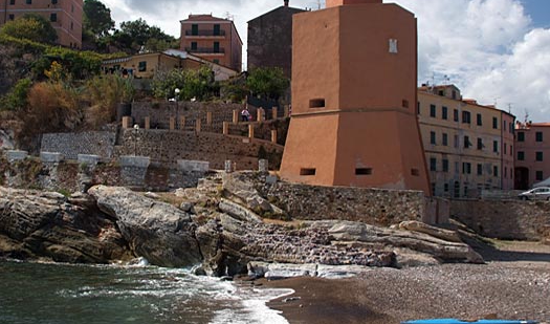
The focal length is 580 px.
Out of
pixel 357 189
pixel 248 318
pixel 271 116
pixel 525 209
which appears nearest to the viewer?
pixel 248 318

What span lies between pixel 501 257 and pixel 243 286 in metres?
12.4

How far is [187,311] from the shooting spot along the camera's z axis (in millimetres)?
14537

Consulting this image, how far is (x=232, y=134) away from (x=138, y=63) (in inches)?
700

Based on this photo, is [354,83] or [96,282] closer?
[96,282]

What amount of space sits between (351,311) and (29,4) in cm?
5637

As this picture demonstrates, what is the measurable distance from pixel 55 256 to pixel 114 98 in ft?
54.3

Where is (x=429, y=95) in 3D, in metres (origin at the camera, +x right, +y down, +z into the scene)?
(10.59, -4.56, 40.85)

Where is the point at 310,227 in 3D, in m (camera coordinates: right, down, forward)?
(1.36, 2.50, 22.58)

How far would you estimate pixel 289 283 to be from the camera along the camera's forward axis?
61.6 ft

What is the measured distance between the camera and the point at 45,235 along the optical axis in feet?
83.6

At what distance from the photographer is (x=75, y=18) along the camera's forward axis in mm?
62702

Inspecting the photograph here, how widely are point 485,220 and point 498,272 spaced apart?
1456cm

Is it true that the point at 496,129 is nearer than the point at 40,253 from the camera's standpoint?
No

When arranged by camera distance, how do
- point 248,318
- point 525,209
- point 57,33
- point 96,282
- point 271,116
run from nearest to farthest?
point 248,318
point 96,282
point 525,209
point 271,116
point 57,33

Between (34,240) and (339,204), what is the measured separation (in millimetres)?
13649

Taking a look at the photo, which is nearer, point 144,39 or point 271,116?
point 271,116

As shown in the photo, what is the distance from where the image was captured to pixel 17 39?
1964 inches

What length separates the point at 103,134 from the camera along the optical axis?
1398 inches

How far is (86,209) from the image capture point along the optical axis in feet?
85.5

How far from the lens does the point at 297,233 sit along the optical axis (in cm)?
2225

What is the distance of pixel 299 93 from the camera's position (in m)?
28.8

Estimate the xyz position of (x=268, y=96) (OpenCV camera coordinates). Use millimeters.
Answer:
(-489, -4840, 43403)
